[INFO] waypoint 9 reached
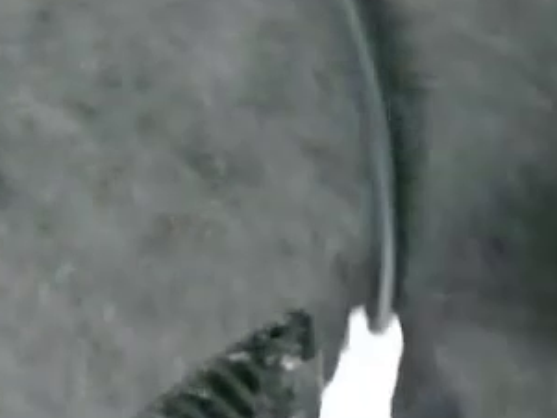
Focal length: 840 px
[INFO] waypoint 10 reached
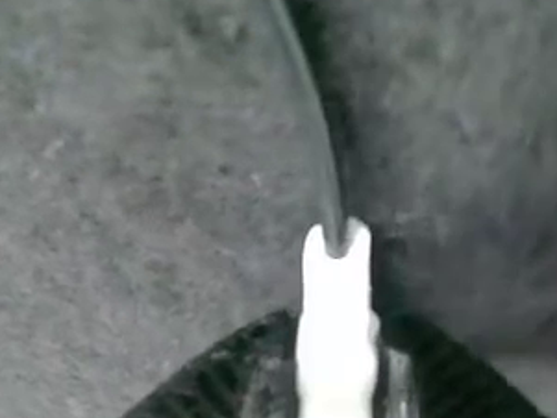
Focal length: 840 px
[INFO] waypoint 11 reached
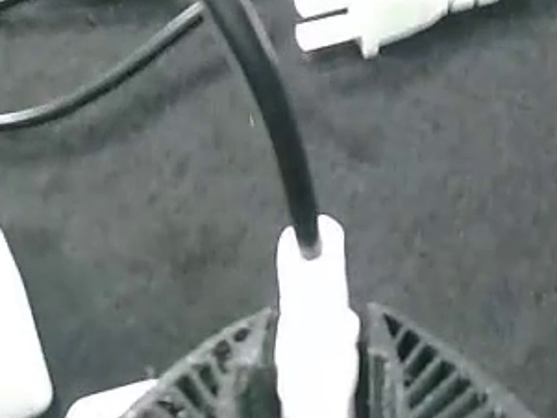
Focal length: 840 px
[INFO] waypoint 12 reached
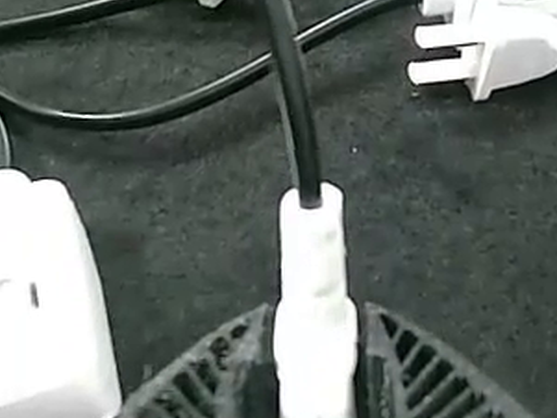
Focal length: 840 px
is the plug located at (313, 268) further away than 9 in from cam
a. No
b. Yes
a
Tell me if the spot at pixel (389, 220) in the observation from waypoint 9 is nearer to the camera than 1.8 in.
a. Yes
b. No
b
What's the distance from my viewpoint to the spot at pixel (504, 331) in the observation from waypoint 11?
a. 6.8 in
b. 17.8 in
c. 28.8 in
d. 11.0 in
a
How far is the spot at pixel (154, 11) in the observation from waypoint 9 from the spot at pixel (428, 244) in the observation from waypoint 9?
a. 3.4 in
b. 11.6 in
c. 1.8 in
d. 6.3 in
c
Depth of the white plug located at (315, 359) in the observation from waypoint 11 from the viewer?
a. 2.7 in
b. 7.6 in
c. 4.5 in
c
